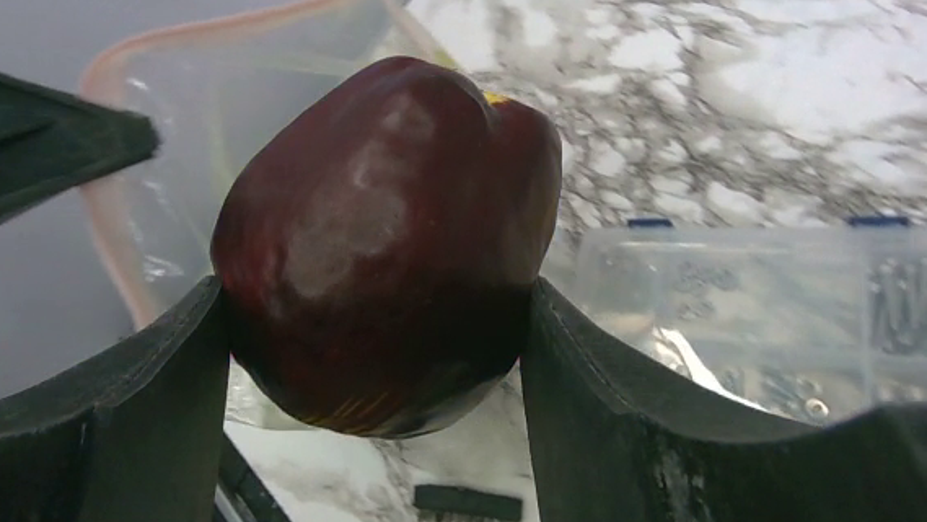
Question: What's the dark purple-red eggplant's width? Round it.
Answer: 7 cm

